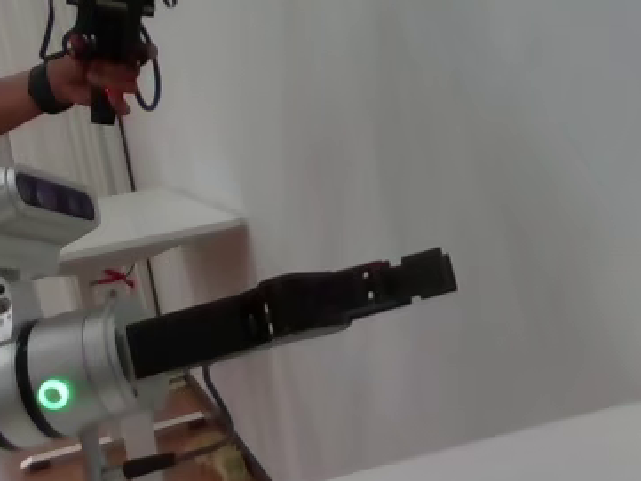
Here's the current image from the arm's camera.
pixel (80, 162) ↔ pixel (510, 169) distance (mm) = 2201
pixel (94, 366) z-depth (mm) = 405
distance from camera to pixel (570, 73) (mm) = 870
d(pixel (94, 366), pixel (41, 474)) (mm) = 2535
pixel (41, 474) z-depth (mm) = 2803
